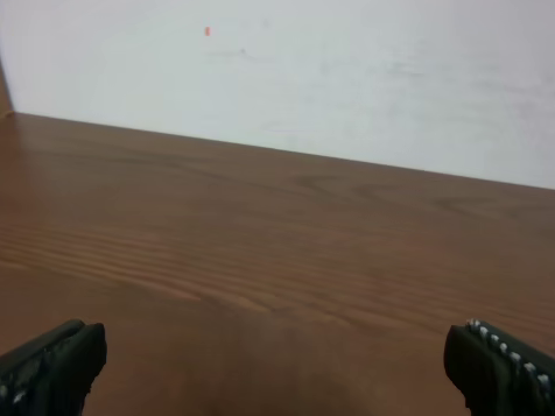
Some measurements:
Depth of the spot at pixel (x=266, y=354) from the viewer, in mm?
That's 288 mm.
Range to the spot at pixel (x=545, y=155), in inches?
Close to 22.2 in.
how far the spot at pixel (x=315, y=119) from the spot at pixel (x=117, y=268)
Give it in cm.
Best guess: 37.1 cm.
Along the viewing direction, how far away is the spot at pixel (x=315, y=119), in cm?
Its depth is about 59.0 cm.
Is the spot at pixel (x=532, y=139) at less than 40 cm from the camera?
no
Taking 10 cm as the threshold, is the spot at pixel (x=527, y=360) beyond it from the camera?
no
